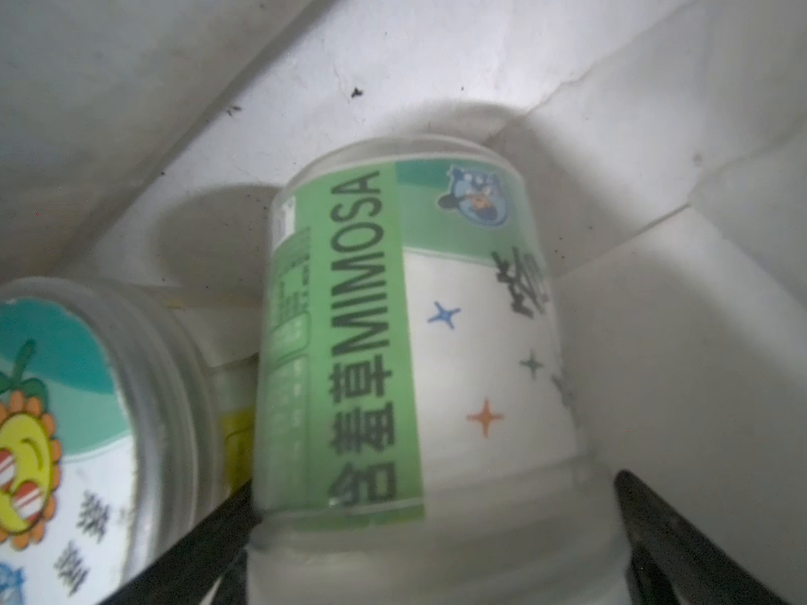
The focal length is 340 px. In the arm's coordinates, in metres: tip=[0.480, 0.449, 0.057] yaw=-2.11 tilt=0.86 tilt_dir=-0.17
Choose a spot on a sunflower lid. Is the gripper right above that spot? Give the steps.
Sunflower lid: pixel (58, 461)
Spot straight below the gripper: (452, 491)
Error right in the picture ≈ -0.072 m
Error up in the picture ≈ 0.008 m
Picture right, in the arm's axes = (cos(yaw), sin(yaw)) = (cos(-2.11), sin(-2.11)) = (-0.513, -0.858)
Picture up, in the arm's axes = (-sin(yaw), cos(yaw)) = (0.858, -0.513)
Move = error right × picture right + error up × picture up = -0.072 × (-0.513, -0.858) + 0.008 × (0.858, -0.513) = (0.044, 0.058) m
New position = tip + move = (0.480, 0.449) + (0.044, 0.058) = (0.524, 0.507) m
Distance to move = √(0.044² + 0.058²) = 0.073 m
Lined up (within 0.02 m)? 0.073 ≥ 0.02, so no
